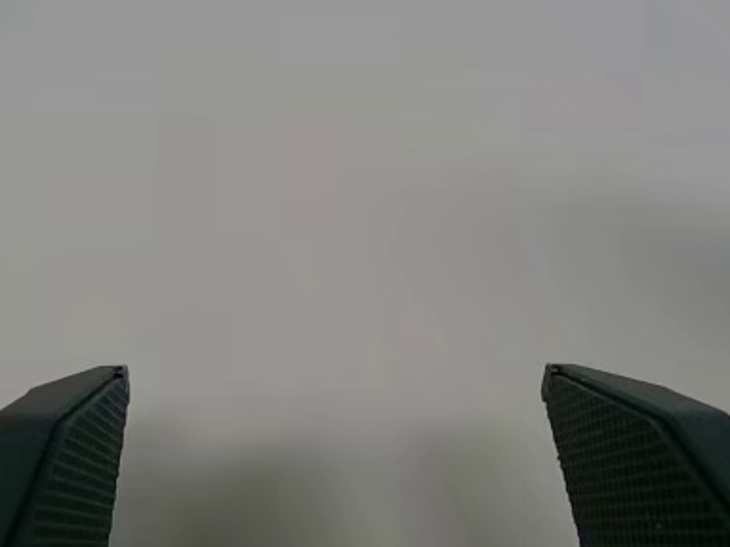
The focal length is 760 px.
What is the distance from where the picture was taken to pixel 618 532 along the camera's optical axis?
0.270 feet

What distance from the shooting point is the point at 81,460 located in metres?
0.074

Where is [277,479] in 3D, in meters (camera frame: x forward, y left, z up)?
(0.112, 0.013, -0.032)

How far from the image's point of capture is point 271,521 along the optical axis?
108 mm

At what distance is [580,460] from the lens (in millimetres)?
93

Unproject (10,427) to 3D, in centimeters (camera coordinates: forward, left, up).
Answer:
(6.9, 3.4, -1.5)

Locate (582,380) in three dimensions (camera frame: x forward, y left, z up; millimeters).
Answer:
(95, -26, -13)

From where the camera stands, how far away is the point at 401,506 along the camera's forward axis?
113 mm

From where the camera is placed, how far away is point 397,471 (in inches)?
4.58

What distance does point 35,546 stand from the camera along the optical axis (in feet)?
0.196

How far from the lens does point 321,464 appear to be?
0.115 metres

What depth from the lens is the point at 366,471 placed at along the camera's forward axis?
0.380 ft
